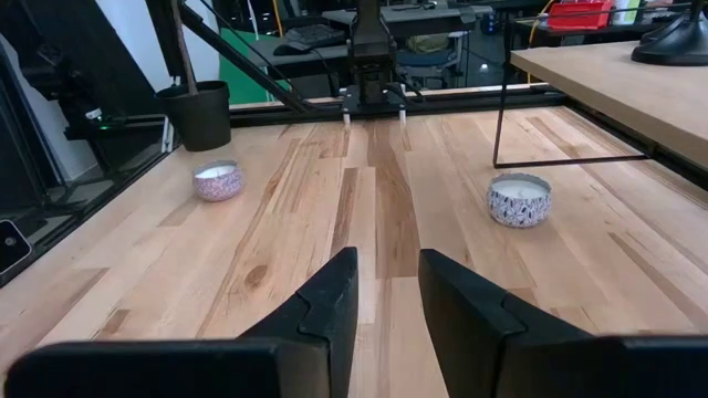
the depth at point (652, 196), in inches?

15.4 inches from the camera.

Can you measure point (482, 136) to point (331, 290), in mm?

Roughly 557 millimeters in a straight line.

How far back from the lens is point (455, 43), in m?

3.023 meters from the camera.

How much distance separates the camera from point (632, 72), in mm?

281 millimeters.

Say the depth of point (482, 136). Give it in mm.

Roughly 580 millimeters.

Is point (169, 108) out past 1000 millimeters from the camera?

No.

